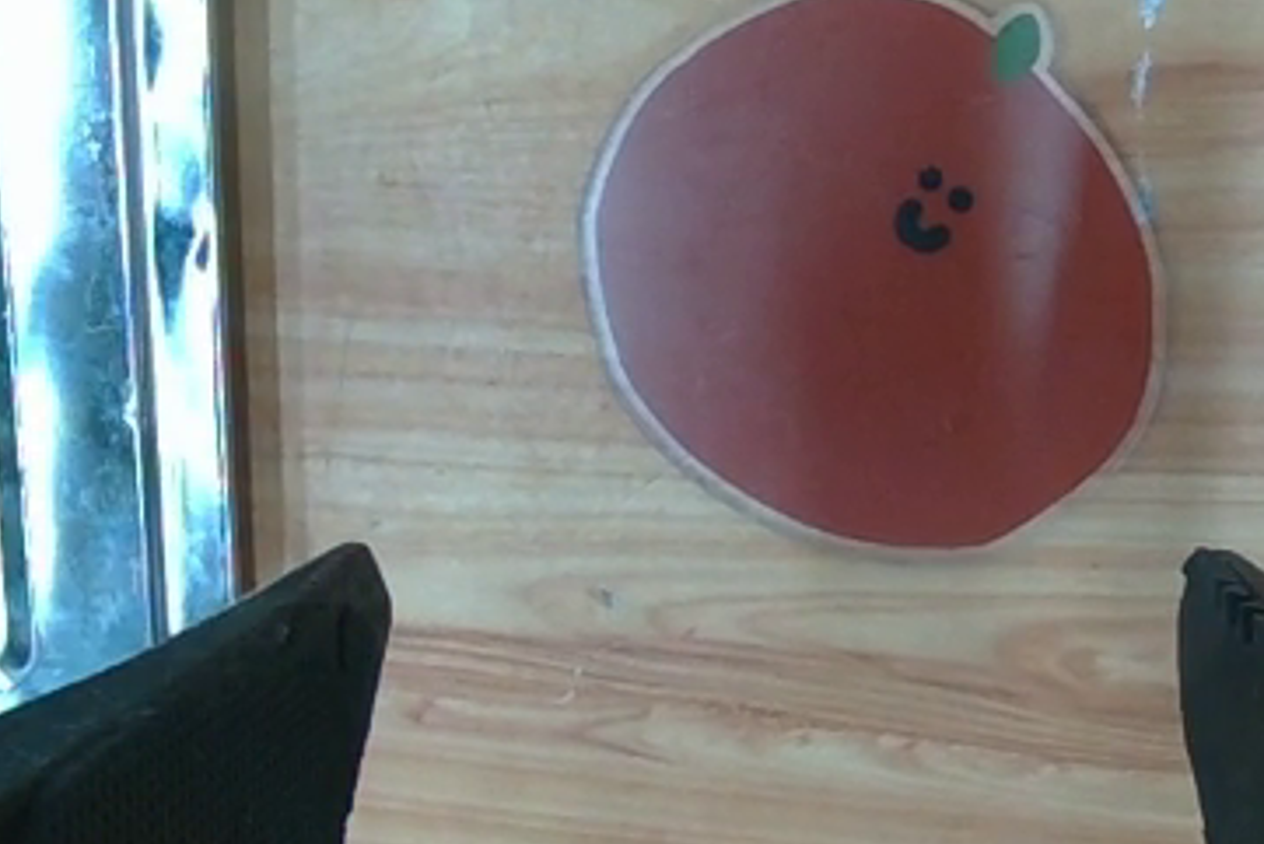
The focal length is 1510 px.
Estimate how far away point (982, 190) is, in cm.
21.8
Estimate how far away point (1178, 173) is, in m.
0.215
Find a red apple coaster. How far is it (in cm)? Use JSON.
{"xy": [863, 225], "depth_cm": 22.1}
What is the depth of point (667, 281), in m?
0.226
